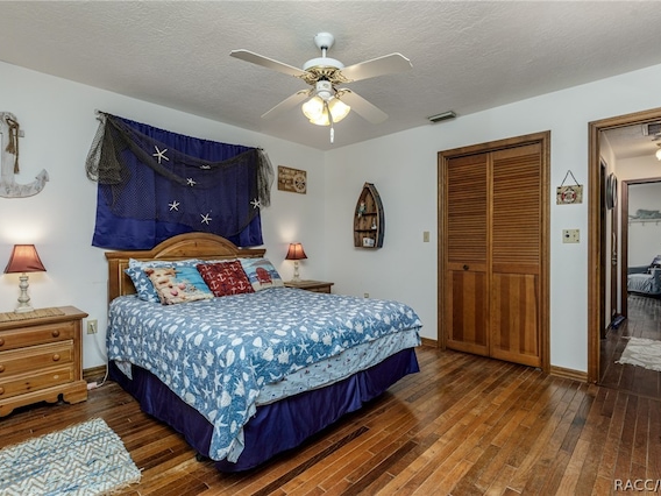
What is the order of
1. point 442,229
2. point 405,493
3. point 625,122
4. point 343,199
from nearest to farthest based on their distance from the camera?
point 405,493
point 625,122
point 442,229
point 343,199

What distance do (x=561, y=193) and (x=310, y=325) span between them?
266cm

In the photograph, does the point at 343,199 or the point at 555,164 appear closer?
the point at 555,164

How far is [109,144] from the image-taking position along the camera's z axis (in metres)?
3.17

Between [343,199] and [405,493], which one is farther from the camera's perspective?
[343,199]

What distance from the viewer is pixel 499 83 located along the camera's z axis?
3032 mm

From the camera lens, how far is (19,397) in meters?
2.47

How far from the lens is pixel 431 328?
415 cm

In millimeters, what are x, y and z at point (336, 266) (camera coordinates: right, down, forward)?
(98, 269, 5218)

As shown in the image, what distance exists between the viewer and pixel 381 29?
2247 mm

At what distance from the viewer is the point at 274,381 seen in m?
1.86

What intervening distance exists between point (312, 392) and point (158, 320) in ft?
3.79

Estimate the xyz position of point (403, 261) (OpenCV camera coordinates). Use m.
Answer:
(0.92, 0.17, 4.41)

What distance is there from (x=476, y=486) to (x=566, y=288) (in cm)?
218

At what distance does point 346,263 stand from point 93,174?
317cm

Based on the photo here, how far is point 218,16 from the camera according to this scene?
214 centimetres

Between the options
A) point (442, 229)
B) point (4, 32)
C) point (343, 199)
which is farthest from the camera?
point (343, 199)

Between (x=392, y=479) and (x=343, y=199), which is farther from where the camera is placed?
(x=343, y=199)

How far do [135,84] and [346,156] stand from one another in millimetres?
2758

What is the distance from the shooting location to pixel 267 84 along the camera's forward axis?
3.05 metres

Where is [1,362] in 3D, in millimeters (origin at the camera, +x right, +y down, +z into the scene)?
(-2236, 780, 2410)

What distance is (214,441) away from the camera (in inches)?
67.7

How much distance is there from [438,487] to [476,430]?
2.19 feet
